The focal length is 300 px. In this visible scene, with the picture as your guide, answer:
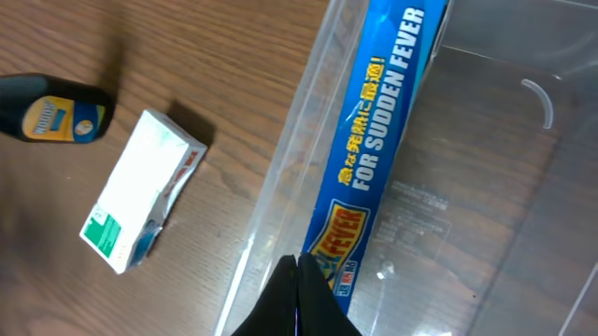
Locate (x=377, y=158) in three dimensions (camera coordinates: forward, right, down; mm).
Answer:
(98, 26, -3)

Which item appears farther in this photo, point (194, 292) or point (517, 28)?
point (194, 292)

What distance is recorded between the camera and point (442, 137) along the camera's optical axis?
18.9 centimetres

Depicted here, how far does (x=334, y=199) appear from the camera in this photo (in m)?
0.10

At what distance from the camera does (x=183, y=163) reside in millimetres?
223

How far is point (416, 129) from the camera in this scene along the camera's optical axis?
194 millimetres

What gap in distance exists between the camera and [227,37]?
0.758ft

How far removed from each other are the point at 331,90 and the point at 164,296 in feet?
0.71

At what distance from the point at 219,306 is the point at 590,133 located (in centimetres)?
27.0

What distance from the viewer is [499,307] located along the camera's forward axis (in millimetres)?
183

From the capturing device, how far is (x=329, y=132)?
0.690 feet

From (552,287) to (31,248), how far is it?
0.43 metres

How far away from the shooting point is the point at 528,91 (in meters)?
0.17

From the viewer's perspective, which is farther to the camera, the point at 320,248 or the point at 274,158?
the point at 274,158

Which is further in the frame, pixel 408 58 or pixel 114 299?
pixel 114 299

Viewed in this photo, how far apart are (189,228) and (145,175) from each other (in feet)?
0.18

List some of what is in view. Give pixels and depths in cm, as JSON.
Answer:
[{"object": "container", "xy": [486, 187], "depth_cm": 18.3}, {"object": "blue box", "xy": [374, 140], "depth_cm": 9.8}]

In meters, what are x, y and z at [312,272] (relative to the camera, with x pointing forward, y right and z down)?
(0.078, 0.004, 0.027)
